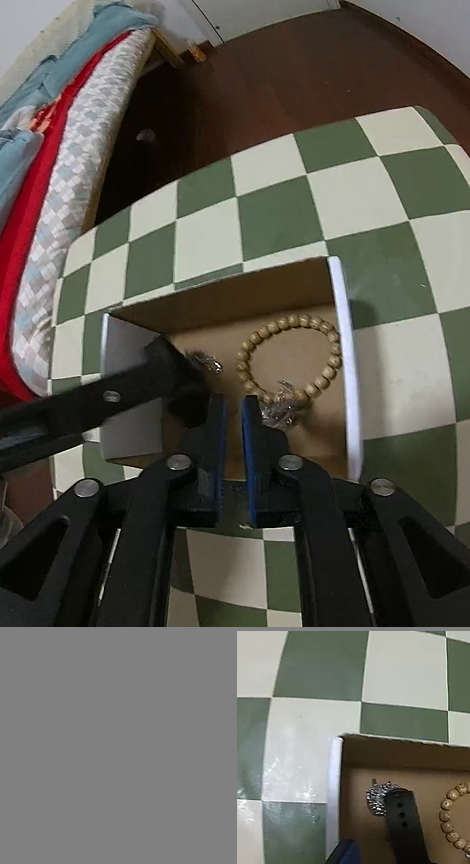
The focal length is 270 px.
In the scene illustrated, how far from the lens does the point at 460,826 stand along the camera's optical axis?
7.89 inches

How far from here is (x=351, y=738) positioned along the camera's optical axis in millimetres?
141

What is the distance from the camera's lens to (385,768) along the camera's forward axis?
8.07 inches

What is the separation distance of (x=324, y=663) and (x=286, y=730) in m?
0.064

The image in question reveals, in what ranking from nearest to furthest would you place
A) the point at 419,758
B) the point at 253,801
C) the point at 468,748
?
the point at 468,748 < the point at 419,758 < the point at 253,801

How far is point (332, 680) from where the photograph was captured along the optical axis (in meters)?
0.221

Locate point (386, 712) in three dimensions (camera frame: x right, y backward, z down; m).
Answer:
(0.026, -0.218, -0.028)

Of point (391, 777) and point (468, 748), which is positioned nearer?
point (468, 748)

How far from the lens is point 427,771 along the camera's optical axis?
207mm

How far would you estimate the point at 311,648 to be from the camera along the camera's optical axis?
22.5cm

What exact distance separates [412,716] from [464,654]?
88mm

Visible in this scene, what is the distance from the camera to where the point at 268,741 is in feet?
0.678

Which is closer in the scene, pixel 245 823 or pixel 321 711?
pixel 245 823

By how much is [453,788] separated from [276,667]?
0.180 meters

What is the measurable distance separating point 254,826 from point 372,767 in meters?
0.101

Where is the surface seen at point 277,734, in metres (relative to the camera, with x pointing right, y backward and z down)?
(-0.060, -0.208, -0.011)

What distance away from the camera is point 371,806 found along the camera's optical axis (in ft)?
0.650

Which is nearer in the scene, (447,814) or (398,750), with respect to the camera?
(398,750)

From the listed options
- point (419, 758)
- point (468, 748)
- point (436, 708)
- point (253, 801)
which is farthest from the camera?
point (436, 708)

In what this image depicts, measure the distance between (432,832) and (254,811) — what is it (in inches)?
5.48

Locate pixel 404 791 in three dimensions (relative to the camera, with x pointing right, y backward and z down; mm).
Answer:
(36, -191, 31)

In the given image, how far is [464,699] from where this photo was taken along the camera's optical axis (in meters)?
0.227

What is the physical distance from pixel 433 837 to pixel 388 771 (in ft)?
0.204
